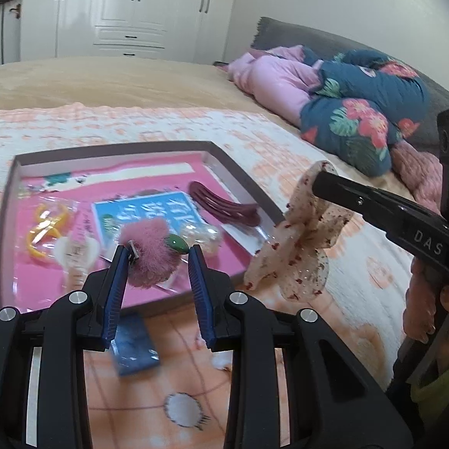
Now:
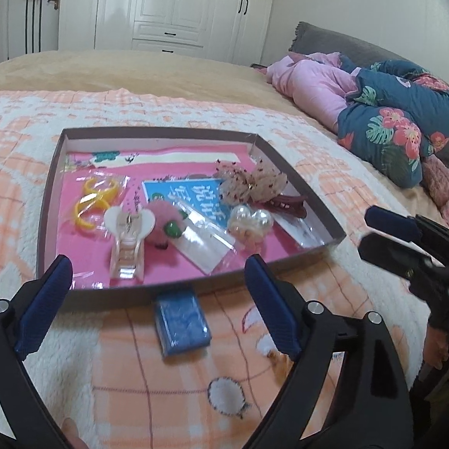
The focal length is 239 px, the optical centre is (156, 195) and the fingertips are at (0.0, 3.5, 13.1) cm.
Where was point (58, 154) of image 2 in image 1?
[11, 182]
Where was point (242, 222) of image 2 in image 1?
[191, 238]
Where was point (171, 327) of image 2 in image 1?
[120, 351]
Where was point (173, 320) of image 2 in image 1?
[122, 344]
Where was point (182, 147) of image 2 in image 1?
[134, 161]
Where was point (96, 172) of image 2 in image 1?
[48, 197]
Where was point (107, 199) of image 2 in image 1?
[58, 226]
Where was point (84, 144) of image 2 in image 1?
[36, 168]
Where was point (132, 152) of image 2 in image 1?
[84, 172]
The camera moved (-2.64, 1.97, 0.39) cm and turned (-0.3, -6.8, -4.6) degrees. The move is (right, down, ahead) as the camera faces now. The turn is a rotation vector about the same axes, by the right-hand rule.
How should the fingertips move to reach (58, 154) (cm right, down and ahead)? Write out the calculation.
Match in image 1: (11, 182)
Lens distortion: large, but it has little effect on this depth
Corrected for the turn = (11, 182) rotated by (0.3, 6.8, 4.6) degrees = (49, 172)
Parallax in y = 172 − 154 = 18 px
Pixels from centre = 172 − 195 = -23 px
Depth = (focal length × move down − pixels from centre × move ahead) / parallax = (239 × 1.97 − (-23) × 0.39) / 18 = (470.83 − (-8.97)) / 18 = 479.8 / 18 = 26.7 cm
Right of the camera ≈ -11.8 cm
Down from the camera ≈ -5.0 cm
Offset = (right, down, depth) − fingertips = (-11.8, -5.0, 26.7) − (0.0, 3.5, 13.1) = (-11.8, -8.5, 13.6) cm
If I closed now, would that point be between the fingertips? no
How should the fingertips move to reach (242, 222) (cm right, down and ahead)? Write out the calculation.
Match in image 1: (191, 238)
Lens distortion: too large to triangulate
Depth ≈ 21.2 cm
Right of the camera ≈ 8.0 cm
Down from the camera ≈ 2.5 cm
Offset = (right, down, depth) − fingertips = (8.0, 2.5, 21.2) − (0.0, 3.5, 13.1) = (8.0, -1.0, 8.1) cm
If I closed now, would that point be between the fingertips? no
